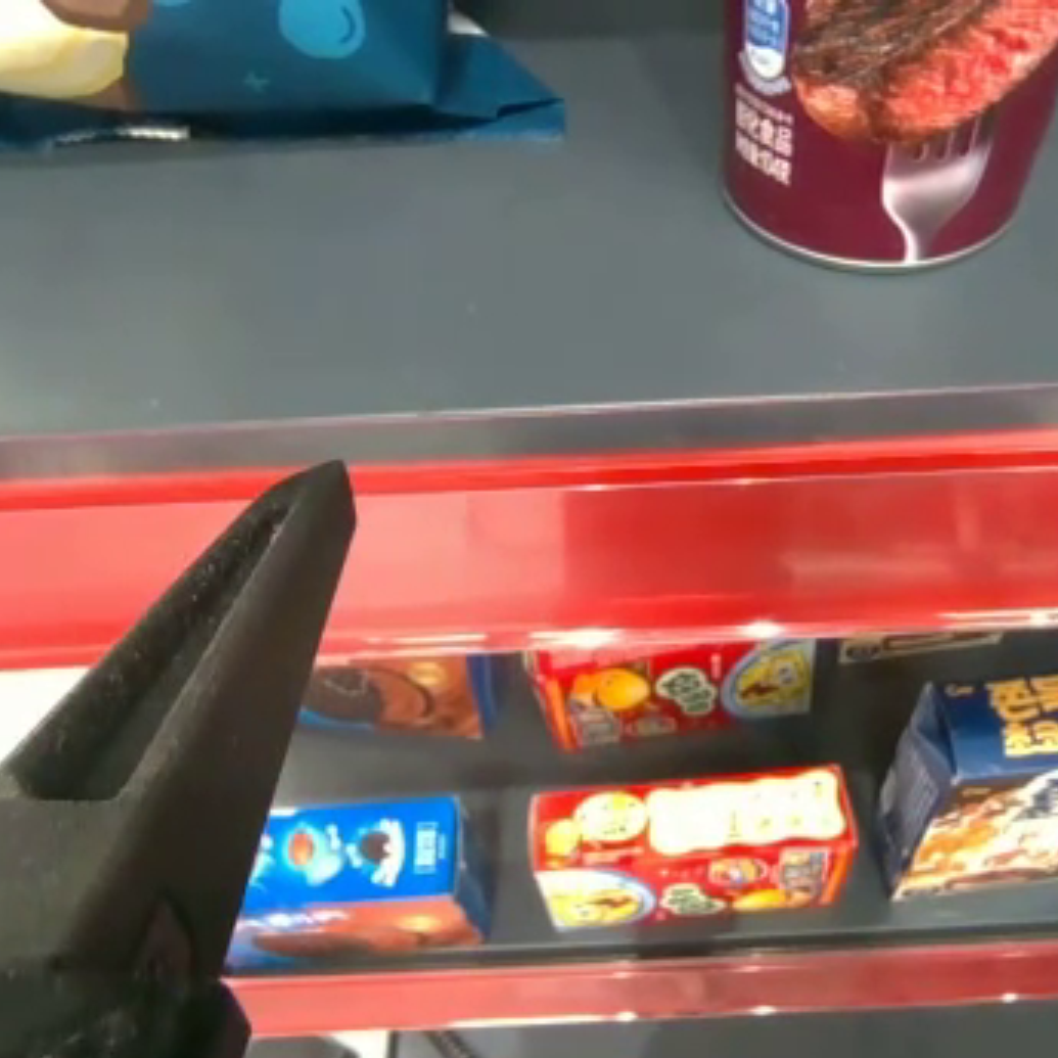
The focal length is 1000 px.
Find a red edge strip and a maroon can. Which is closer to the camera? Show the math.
Red edge strip: at (1013, 970), depth ≈ 50.2 cm
Maroon can: at (890, 90), depth ≈ 18.0 cm
Comparison: 18.0 < 50.2
Closer: maroon can
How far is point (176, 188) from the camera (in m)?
0.230
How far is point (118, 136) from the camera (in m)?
0.239
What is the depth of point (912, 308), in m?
0.206
